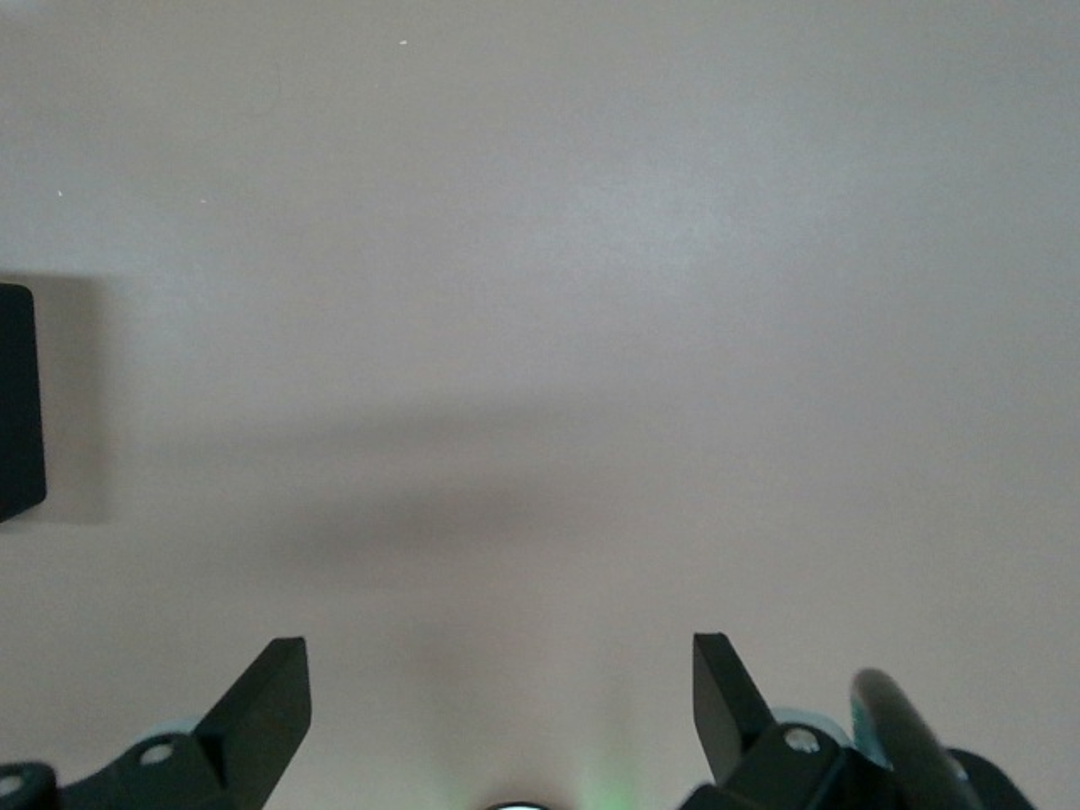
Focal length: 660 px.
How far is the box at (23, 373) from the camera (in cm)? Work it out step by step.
Physical size ≈ 22.2 cm
Opposite edges: (23, 286), (23, 512)
Size in pixels = 512 - 286 = 226 px
Depth = focal length * physical size / size in pixels = 660 * 22.2 / 226 = 64.8 cm
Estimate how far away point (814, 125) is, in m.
0.59
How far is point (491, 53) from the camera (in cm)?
59.0
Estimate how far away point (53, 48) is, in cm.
60.6
